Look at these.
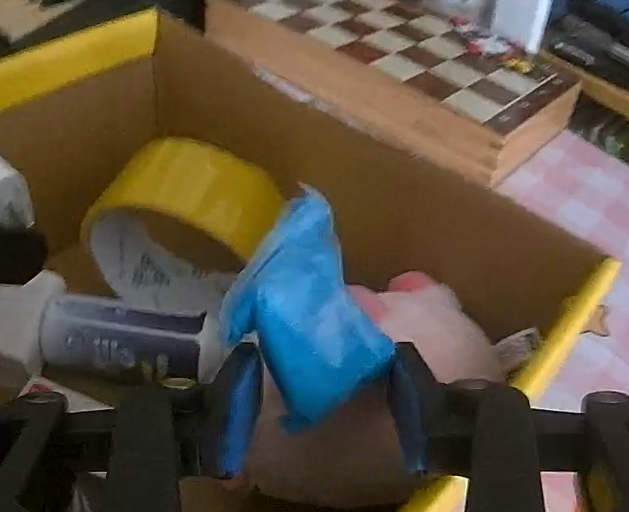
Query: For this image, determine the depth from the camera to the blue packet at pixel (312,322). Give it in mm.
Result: 135
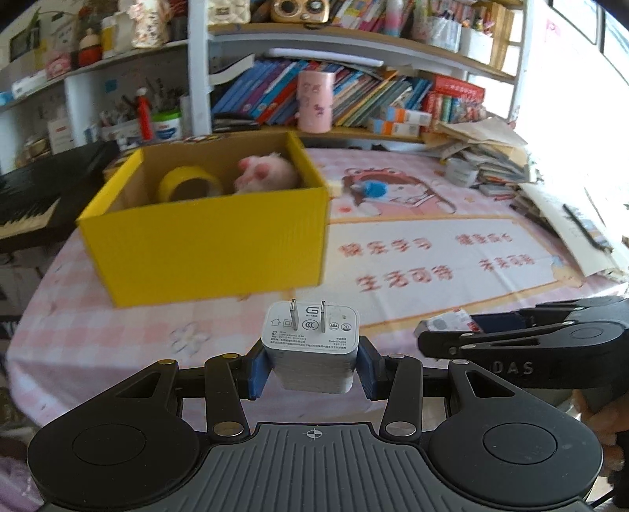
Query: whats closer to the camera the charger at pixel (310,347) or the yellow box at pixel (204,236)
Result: charger
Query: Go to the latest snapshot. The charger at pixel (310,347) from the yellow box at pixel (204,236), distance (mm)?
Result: 173
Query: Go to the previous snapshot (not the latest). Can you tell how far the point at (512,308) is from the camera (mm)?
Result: 206
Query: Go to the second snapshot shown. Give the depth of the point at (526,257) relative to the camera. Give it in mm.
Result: 408
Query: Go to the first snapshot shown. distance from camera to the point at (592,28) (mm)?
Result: 467
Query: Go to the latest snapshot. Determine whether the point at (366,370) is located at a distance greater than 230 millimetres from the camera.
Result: No.
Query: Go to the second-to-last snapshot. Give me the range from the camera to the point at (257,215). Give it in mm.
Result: 251
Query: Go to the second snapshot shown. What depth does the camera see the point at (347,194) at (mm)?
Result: 505
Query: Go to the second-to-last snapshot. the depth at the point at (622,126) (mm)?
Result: 505
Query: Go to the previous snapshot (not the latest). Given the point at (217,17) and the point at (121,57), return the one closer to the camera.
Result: point at (121,57)
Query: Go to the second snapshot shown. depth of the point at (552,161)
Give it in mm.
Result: 827
